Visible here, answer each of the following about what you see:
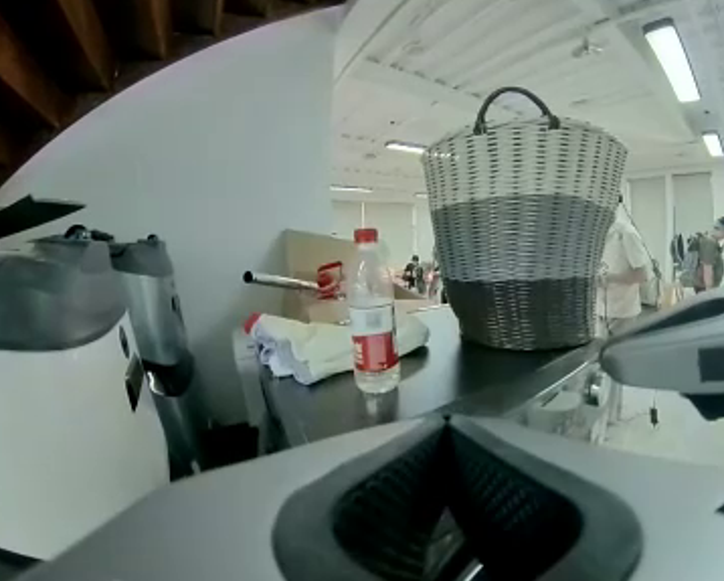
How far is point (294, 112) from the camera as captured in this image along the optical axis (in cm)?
159.3

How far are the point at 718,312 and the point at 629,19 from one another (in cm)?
219.6

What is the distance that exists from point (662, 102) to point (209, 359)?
4035mm

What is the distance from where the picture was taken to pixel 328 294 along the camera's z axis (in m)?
1.099

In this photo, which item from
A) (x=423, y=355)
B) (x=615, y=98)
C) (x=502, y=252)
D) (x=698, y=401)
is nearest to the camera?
(x=698, y=401)

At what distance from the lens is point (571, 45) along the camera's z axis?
154.0 centimetres

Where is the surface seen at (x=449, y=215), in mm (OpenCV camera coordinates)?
(166, -145, 554)

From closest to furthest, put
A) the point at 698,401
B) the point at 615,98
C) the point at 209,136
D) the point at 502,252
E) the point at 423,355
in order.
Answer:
the point at 698,401
the point at 502,252
the point at 423,355
the point at 209,136
the point at 615,98

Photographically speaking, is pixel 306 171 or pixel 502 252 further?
pixel 306 171

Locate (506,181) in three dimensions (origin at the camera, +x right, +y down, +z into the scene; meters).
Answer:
(0.238, -0.185, 0.450)

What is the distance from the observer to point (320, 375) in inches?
18.99

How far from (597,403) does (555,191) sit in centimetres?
38.5

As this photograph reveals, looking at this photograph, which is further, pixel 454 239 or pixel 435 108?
pixel 435 108

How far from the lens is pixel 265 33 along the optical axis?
4.552 ft

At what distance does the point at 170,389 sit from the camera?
3.233 ft

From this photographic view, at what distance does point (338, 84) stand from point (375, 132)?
4.905 ft

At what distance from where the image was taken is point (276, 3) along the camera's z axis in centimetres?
130.4

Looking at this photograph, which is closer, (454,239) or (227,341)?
(454,239)

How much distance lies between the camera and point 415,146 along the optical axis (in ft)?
12.799

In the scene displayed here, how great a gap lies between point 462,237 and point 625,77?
9.824 feet

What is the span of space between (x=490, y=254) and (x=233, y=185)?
4.741ft

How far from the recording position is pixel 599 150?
390 millimetres

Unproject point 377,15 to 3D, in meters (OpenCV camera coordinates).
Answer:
(-0.002, -1.604, 1.404)
